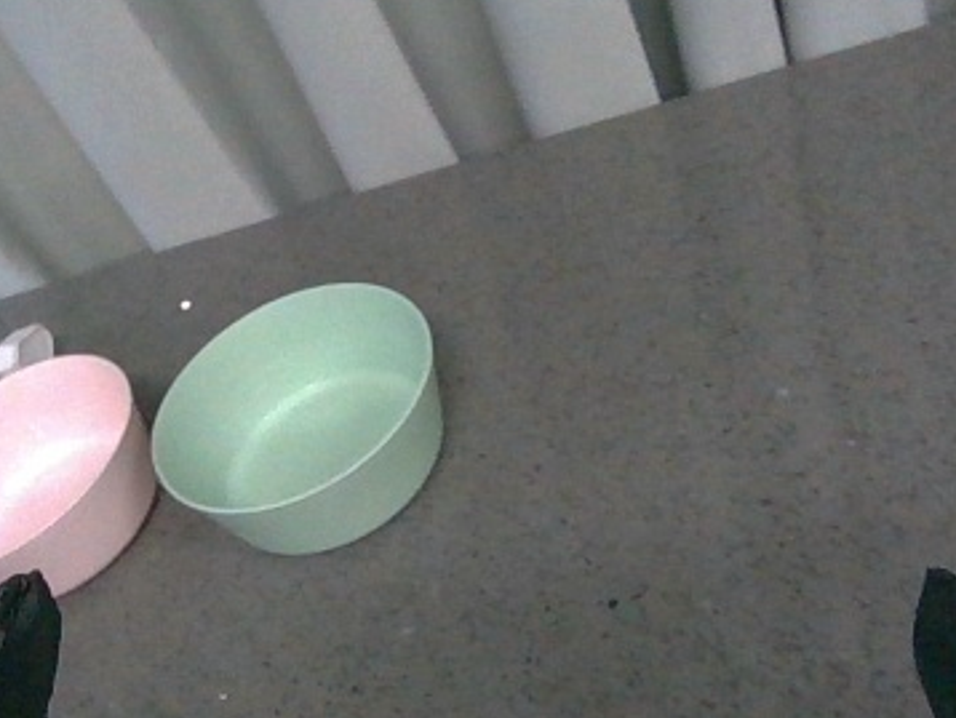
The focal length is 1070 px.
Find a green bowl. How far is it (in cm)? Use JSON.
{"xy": [300, 425], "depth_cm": 45.4}
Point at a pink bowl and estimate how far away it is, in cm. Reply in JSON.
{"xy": [33, 479], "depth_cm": 49.5}
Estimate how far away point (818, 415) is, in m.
0.364
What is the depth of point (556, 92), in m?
0.537
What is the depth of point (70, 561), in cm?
42.0
